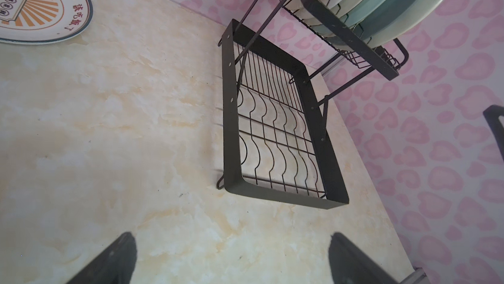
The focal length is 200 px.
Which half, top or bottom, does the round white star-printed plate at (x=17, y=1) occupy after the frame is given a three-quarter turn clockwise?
bottom

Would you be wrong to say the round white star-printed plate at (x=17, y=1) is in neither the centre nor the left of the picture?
yes

